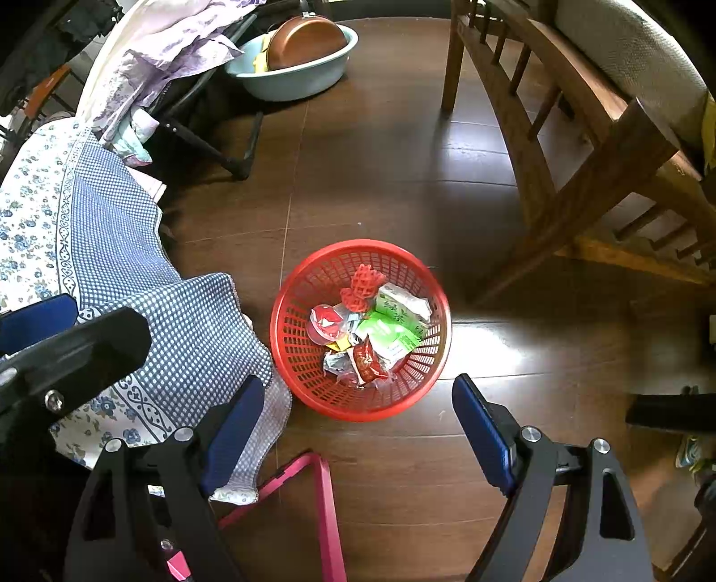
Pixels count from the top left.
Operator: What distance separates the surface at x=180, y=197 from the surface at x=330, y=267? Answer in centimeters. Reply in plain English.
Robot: About 59.5 cm.
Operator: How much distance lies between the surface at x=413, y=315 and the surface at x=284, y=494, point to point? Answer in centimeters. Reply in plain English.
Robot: Somewhere around 43.1 cm.
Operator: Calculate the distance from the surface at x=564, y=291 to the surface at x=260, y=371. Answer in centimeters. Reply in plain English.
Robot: They're about 56.7 cm apart.
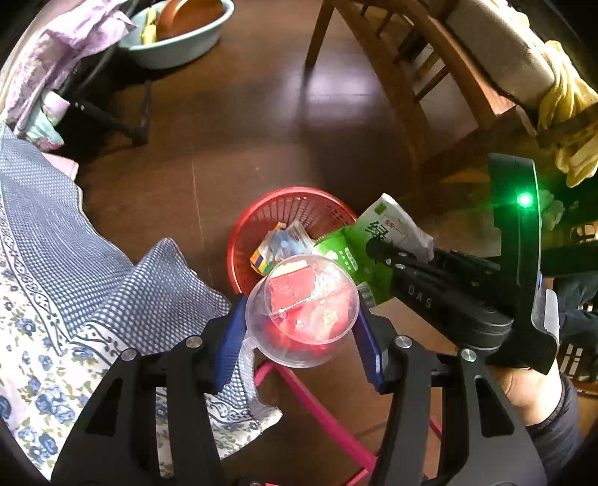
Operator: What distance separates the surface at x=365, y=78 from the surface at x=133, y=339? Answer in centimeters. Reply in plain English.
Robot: About 84.8 cm.
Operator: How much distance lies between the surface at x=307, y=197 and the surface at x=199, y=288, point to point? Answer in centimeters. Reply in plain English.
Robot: Somewhere around 21.7 cm.
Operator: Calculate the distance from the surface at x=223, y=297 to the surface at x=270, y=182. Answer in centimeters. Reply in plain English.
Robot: They're about 27.9 cm apart.
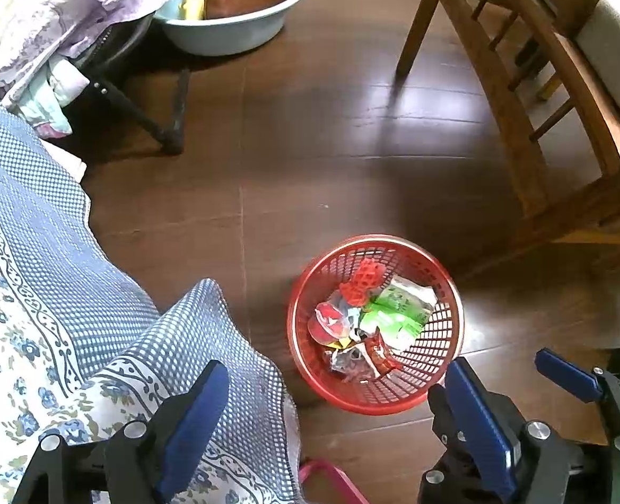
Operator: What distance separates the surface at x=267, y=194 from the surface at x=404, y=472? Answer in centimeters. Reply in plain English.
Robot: About 55.7 cm.
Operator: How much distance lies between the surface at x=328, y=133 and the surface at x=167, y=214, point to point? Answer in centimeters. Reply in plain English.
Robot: Somewhere around 35.1 cm.
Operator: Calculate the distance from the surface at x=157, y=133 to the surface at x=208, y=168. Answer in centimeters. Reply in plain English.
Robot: They're about 12.6 cm apart.
